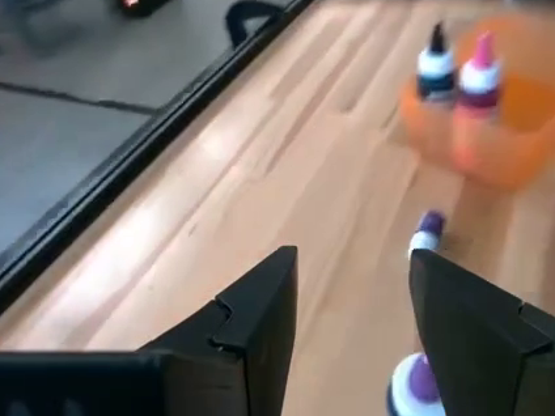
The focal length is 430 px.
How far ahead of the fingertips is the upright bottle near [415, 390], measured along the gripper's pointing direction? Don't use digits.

twenty-seven millimetres

